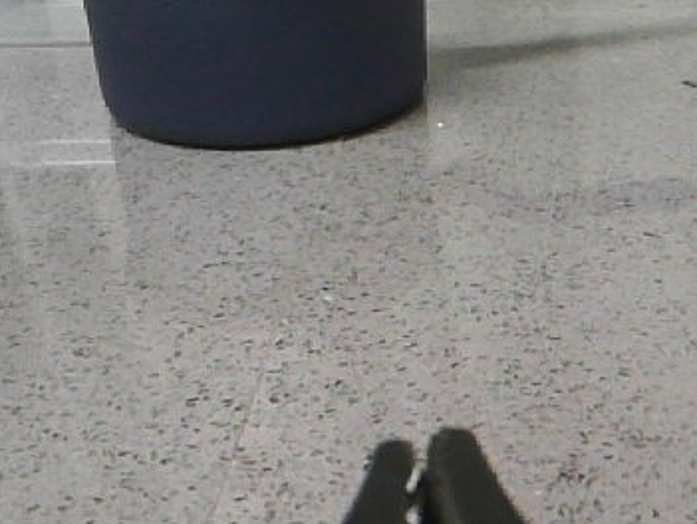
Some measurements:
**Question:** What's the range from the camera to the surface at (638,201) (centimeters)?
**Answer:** 36.5 centimeters.

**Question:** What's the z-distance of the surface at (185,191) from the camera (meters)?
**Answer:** 0.397 meters.

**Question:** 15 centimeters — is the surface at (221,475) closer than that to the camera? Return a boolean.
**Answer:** False

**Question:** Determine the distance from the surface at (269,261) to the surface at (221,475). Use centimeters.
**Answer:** 11.1 centimeters.

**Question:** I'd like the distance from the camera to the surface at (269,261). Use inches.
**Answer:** 13.4 inches.

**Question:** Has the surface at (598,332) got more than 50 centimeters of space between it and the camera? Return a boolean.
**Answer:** False

